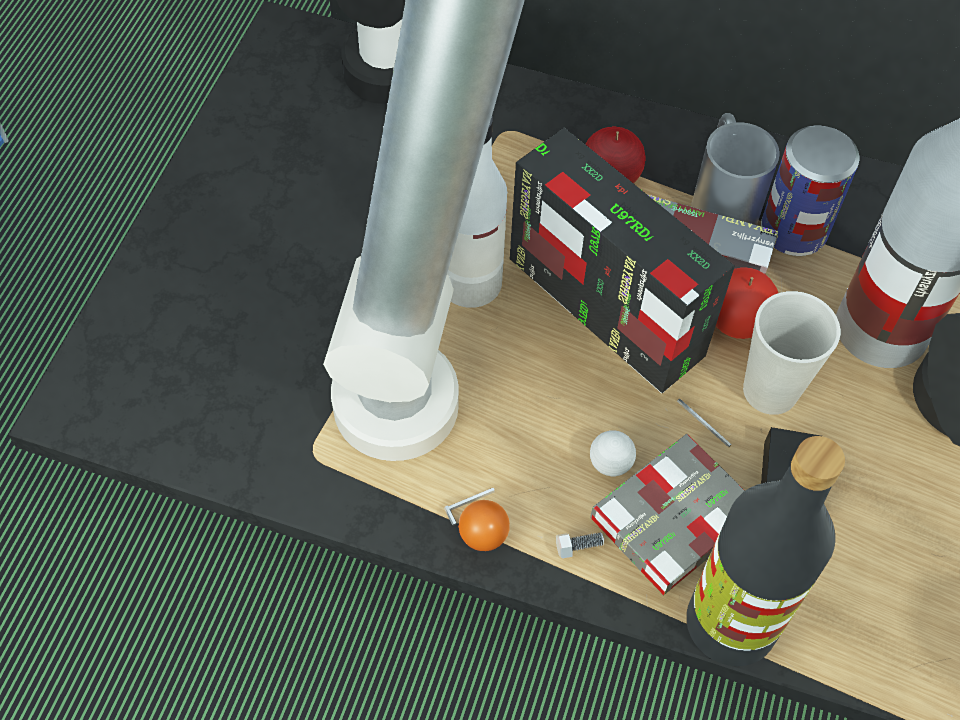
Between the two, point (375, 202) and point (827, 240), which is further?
point (827, 240)

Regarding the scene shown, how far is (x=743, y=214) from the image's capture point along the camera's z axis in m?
1.240

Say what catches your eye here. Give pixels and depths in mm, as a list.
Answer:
- mug [737,158]: 1266 mm
- ball [612,453]: 1107 mm

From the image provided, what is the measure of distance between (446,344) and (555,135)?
0.216 meters

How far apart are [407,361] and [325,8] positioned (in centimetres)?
150.1

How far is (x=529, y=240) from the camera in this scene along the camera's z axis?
119.8 cm

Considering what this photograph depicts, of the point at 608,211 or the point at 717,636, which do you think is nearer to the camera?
the point at 717,636

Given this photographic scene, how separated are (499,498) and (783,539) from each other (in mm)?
315

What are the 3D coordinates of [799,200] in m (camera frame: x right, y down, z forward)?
(0.293, -0.146, 1.190)

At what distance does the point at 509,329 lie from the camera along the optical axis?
3.981ft

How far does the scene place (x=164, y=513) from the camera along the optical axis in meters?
1.832

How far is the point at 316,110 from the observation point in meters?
1.348

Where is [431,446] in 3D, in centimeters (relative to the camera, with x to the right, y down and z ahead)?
(-4.2, 7.6, 113.7)

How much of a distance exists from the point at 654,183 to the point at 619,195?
0.675 ft

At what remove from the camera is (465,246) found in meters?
1.142

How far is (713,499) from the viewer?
1.102 meters

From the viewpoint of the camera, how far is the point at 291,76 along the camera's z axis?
137.2 cm

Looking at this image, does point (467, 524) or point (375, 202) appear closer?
point (375, 202)
